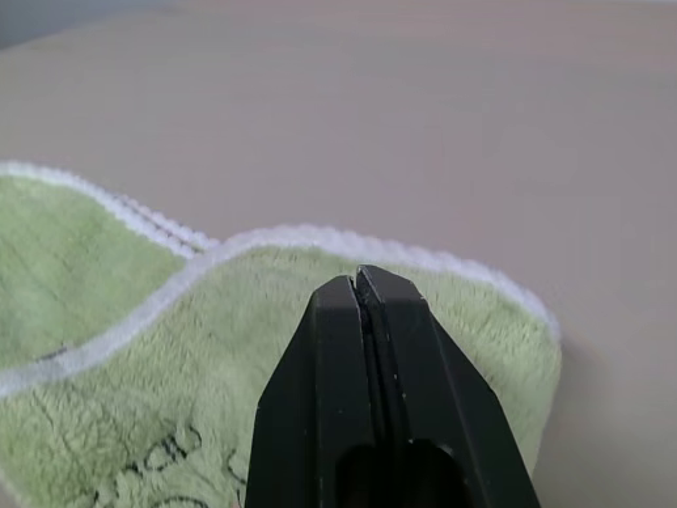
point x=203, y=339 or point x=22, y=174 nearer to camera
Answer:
point x=203, y=339
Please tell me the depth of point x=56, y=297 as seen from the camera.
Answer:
around 20.9 cm
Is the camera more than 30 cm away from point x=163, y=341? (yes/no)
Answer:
no
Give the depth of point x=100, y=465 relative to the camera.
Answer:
around 12.0 cm
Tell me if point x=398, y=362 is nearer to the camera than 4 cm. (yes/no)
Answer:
no
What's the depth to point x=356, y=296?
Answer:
around 8.4 cm
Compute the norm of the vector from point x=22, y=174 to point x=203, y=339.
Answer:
around 23.0 cm
